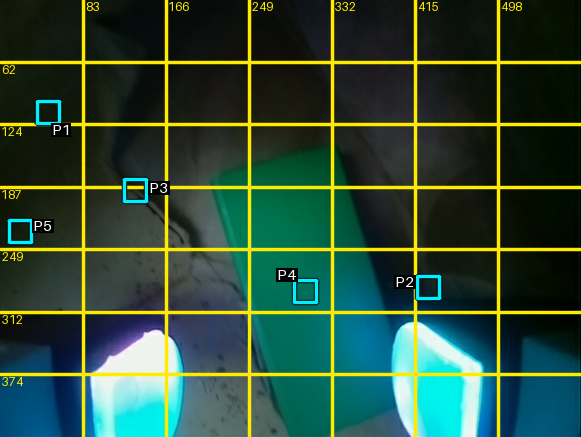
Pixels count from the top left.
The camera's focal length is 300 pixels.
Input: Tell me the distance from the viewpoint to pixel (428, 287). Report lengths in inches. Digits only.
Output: 3.4
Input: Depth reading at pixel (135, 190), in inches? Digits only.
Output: 3.5
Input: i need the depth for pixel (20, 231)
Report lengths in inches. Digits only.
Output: 3.5
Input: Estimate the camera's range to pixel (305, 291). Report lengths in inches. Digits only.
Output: 2.6
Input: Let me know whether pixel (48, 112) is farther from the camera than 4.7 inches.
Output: No.
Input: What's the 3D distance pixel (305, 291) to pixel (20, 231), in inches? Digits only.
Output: 3.6
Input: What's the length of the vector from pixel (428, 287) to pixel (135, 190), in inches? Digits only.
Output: 3.6
